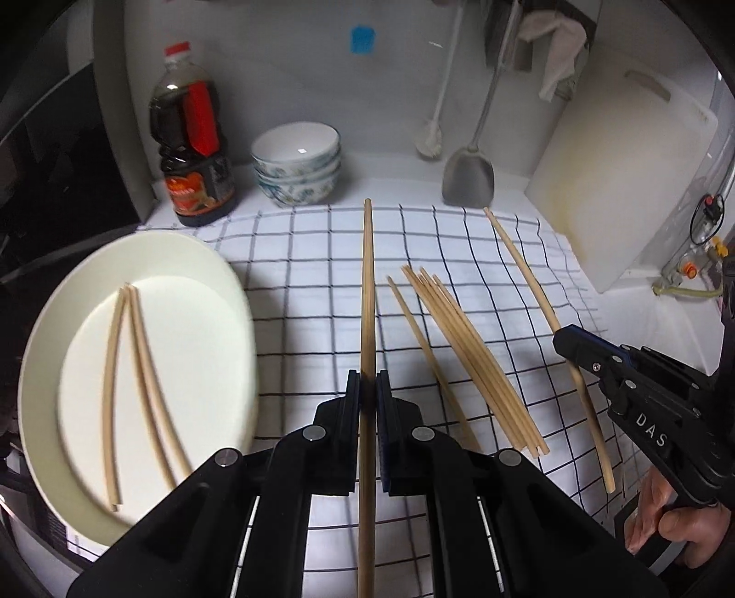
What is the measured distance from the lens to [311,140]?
326mm

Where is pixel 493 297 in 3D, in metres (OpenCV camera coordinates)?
(0.154, -0.012, 0.322)

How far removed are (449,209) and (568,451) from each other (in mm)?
343

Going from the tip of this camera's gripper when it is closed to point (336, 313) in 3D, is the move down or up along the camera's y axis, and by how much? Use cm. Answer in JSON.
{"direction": "up", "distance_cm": 3.0}

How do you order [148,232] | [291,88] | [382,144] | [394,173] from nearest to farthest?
[148,232]
[291,88]
[382,144]
[394,173]

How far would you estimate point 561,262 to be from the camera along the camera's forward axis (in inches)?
14.92

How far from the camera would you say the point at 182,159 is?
0.847ft

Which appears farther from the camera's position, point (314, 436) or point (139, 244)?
point (139, 244)

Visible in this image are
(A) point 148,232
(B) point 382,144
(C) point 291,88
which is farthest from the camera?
(B) point 382,144

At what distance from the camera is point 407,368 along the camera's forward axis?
260 mm

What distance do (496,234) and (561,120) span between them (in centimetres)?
30.0

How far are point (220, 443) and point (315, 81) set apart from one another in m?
0.441

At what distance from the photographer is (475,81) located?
1.006 ft

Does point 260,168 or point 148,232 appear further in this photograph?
point 260,168

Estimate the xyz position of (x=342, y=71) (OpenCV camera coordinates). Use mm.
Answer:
(-36, -331, 290)

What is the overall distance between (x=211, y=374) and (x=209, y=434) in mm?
51

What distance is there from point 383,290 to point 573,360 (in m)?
0.208

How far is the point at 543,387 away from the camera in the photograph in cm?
26.1

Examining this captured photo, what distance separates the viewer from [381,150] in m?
0.413

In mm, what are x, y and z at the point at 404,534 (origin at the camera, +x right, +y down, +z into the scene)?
(30, 181, 171)

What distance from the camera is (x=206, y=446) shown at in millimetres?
174

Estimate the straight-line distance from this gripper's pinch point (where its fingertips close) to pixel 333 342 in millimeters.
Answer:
139

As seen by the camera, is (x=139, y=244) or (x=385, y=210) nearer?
(x=139, y=244)

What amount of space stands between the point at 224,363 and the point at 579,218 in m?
0.559

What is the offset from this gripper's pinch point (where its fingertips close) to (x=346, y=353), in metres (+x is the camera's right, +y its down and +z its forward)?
(-0.020, 0.008, 0.131)

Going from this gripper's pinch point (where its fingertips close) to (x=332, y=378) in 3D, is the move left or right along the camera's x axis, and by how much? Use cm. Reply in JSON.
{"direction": "left", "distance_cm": 3.1}

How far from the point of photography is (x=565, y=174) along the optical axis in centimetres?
38.1
